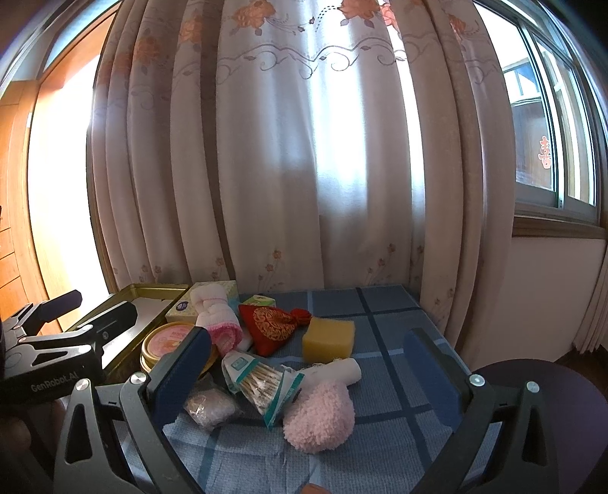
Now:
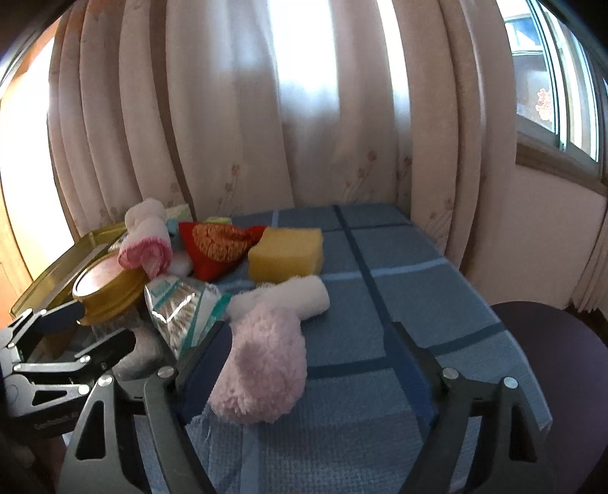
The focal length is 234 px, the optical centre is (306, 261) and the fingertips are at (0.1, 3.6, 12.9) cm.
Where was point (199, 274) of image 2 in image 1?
[259, 350]
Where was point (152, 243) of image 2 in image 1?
[229, 328]
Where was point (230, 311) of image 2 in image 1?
[301, 384]
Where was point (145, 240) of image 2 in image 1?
[224, 325]
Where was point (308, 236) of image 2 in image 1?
[346, 328]
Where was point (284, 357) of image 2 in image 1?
[344, 412]
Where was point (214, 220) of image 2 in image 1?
[261, 299]
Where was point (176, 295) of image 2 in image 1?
[256, 371]
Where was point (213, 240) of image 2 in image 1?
[271, 324]
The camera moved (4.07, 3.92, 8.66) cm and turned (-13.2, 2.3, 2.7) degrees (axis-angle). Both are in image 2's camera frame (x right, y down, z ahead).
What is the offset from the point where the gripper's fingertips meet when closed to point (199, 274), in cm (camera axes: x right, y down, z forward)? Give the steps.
Same point in image 1: (259, 350)
Lens distortion: too large to triangulate
Depth by eye: about 22.9 cm
Right of the camera: about -11.3 cm
Down from the camera: about 1.4 cm
Offset = (right, down, depth) - fingertips = (-11.3, 1.4, 22.9) - (0.1, 3.6, 12.9) = (-11.4, -2.2, 10.0) cm
Is that point where the fingertips would close? no
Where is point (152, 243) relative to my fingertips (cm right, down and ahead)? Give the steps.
Same point in image 1: (229, 328)
Lens distortion: too large to triangulate
Depth by eye: about 17.8 cm
Right of the camera: about -14.0 cm
Down from the camera: about -1.6 cm
Offset = (right, down, depth) - fingertips = (-14.0, -1.6, 17.8) - (0.1, 3.6, 12.9) = (-14.1, -5.2, 4.9) cm
Is that point where the fingertips would close? no
